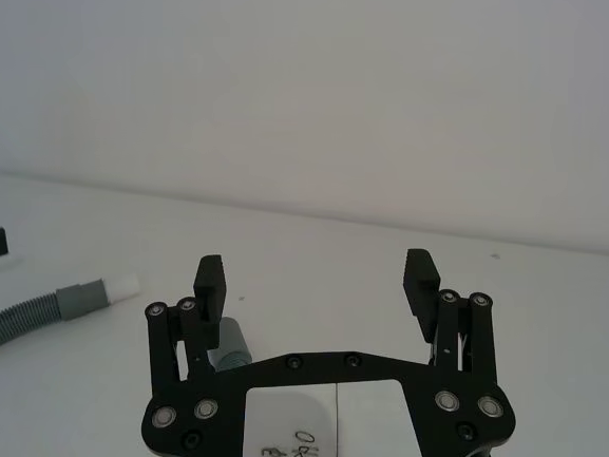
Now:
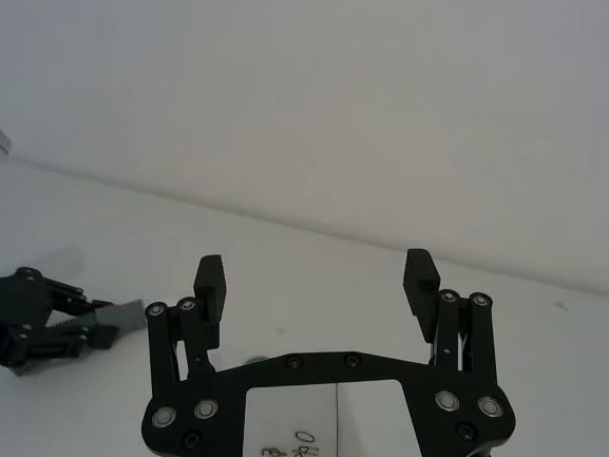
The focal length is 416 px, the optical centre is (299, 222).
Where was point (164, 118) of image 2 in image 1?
[113, 105]
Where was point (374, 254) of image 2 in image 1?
[327, 225]
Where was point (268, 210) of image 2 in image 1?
[223, 191]
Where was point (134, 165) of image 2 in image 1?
[85, 154]
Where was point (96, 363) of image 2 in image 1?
[60, 340]
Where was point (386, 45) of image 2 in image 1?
[325, 24]
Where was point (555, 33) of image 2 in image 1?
[472, 8]
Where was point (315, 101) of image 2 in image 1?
[261, 80]
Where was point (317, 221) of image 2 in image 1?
[271, 197]
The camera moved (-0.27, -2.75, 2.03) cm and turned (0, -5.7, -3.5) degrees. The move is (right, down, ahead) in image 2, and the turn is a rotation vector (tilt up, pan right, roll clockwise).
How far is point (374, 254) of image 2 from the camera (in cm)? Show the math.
Same point in image 1: (327, 225)
Lens distortion: small
Without the rotation = (327, 225) rotated by (0, 5.7, 3.5) degrees = (369, 228)
Disparity in y = 228 - 254 = -26 px
Pixels from centre = 228 - 222 = 6 px
Depth = (focal length * move down - pixels from centre * move ahead) / disparity = (416 * (-2.75) - 6 * 2.03) / (-26) = (-1144 - 12.18) / (-26) = -1156.18 / (-26) = 44.5 cm
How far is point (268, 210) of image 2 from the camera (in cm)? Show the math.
Same point in image 1: (223, 191)
Lens distortion: small
Without the rotation = (223, 191) rotated by (0, 5.7, 3.5) degrees = (267, 188)
Disparity in y = 188 - 210 = -22 px
Pixels from centre = 188 - 222 = -34 px
Depth = (focal length * move down - pixels from centre * move ahead) / disparity = (416 * (-2.75) - (-34) * 2.03) / (-22) = (-1144 - (-69.02)) / (-22) = -1074.98 / (-22) = 48.9 cm
